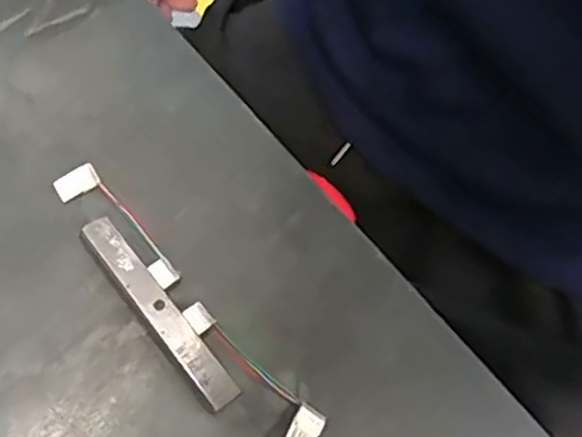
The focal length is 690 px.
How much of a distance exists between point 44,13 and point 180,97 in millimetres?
88

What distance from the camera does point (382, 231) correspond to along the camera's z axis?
0.479 metres

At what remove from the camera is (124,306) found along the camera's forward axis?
0.298 meters

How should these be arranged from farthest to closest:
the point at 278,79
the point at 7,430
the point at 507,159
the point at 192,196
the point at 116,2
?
the point at 278,79 > the point at 507,159 > the point at 116,2 > the point at 192,196 > the point at 7,430

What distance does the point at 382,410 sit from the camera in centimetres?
29.7

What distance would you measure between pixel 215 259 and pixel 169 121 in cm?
7.6

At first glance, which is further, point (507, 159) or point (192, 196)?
point (507, 159)

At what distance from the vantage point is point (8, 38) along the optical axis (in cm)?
34.5

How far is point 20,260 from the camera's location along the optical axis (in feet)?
0.982

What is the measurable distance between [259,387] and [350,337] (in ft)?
0.151

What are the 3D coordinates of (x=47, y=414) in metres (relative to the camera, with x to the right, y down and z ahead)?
(-0.103, 0.083, 0.276)

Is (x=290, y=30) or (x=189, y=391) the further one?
(x=290, y=30)

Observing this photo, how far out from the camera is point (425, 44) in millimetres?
439

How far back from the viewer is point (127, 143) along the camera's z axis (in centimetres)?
32.9

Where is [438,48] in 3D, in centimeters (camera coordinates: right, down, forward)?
(8.3, -9.9, 43.7)

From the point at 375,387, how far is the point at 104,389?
0.116m

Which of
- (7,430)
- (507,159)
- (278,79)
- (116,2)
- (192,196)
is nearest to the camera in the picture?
(7,430)

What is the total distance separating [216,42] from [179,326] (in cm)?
32.5

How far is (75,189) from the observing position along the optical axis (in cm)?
31.5

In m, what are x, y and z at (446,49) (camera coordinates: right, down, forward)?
(0.088, -0.098, 0.435)

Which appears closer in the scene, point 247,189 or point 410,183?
point 247,189

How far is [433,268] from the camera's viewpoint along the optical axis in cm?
47.1

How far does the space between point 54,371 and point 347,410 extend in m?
0.126
